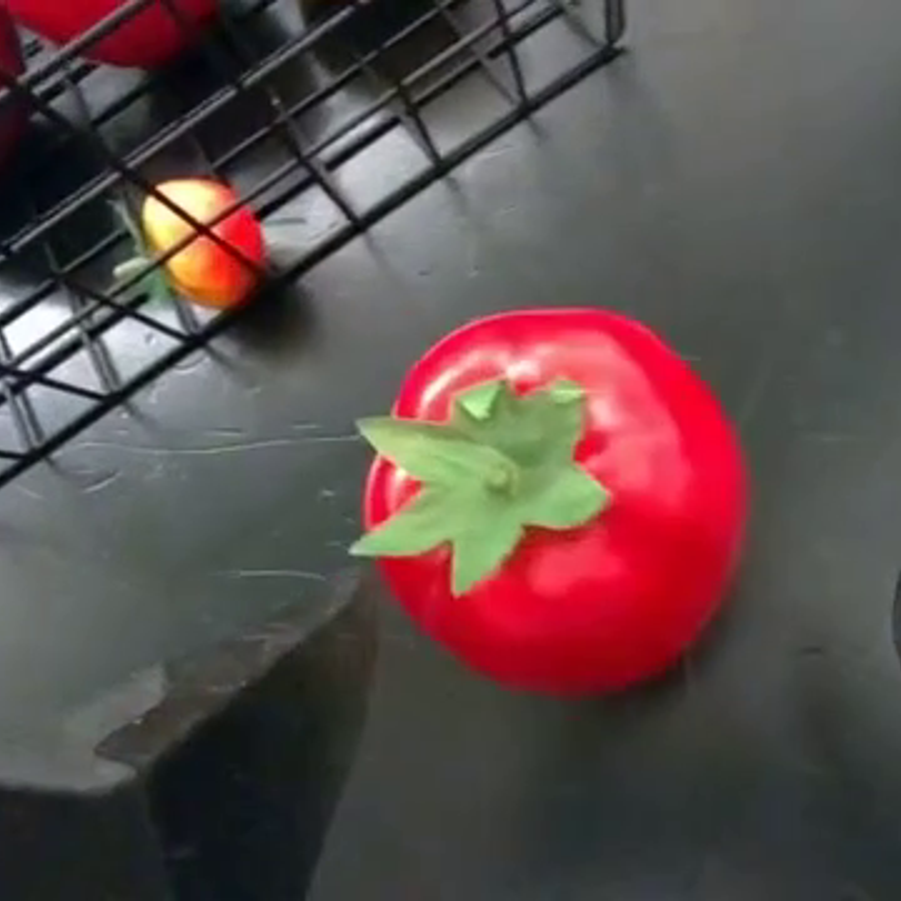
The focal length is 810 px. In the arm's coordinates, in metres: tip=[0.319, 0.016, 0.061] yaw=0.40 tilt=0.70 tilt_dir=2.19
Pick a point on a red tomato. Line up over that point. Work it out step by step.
Red tomato: pixel (556, 486)
Where the gripper would land: (654, 618)
Error right in the picture ≈ -0.012 m
Error up in the picture ≈ 0.018 m
Picture right, in the arm's axes = (cos(yaw), sin(yaw)) = (cos(0.40), sin(0.40)) = (0.921, 0.389)
Picture up, in the arm's axes = (-sin(yaw), cos(yaw)) = (-0.389, 0.921)
Move = error right × picture right + error up × picture up = -0.012 × (0.921, 0.389) + 0.018 × (-0.389, 0.921) = (-0.018, 0.012) m
Target = tip + move = (0.319, 0.016) + (-0.018, 0.012) = (0.301, 0.028) m
Distance to move = √((-0.018)² + 0.012²) = 0.022 m
Lined up already (within 0.02 m)? 0.022 ≥ 0.02, so no
